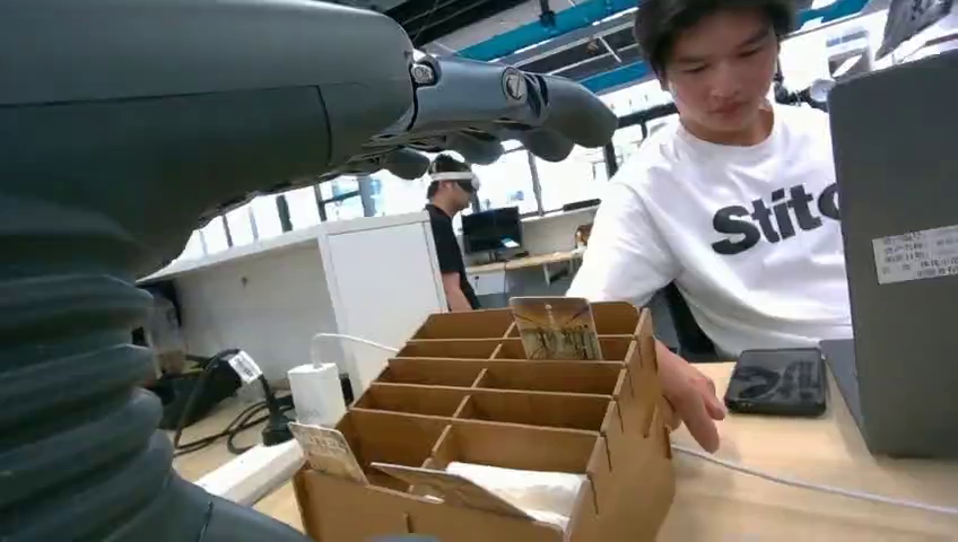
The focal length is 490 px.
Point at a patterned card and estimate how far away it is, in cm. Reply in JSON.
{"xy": [554, 328], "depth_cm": 30.3}
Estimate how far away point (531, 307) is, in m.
0.306
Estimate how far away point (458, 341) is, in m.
0.366
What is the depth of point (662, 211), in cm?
70.6
